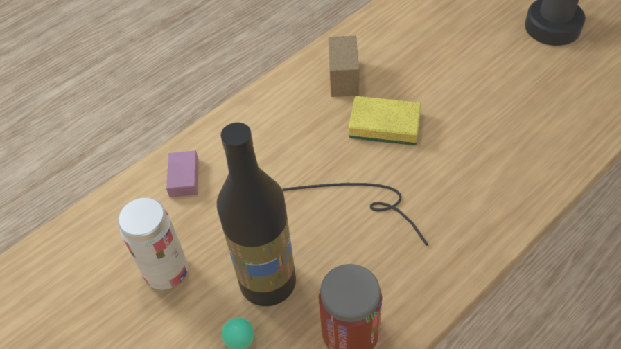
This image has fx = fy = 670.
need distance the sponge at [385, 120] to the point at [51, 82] about 139.3 centimeters
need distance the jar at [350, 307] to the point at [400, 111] about 38.9 centimeters
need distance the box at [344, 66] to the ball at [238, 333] about 45.5 centimeters
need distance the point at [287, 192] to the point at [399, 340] about 27.3 centimeters
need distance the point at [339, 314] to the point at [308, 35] about 151.0 centimeters
